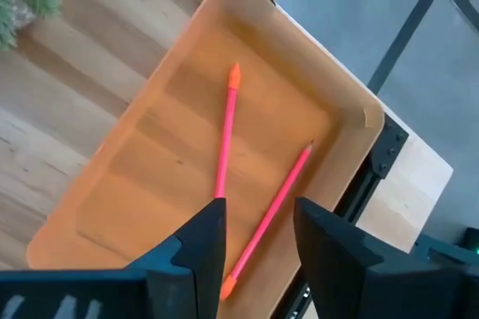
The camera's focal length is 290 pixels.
> From the fingertips, how far forward (along the gripper axis) is the smooth orange bin at (160, 151)? Roughly is fine. Say it as you would aloud.
sixteen centimetres
> Would you need to slide right to line up with the smooth orange bin at (160, 151)?
no
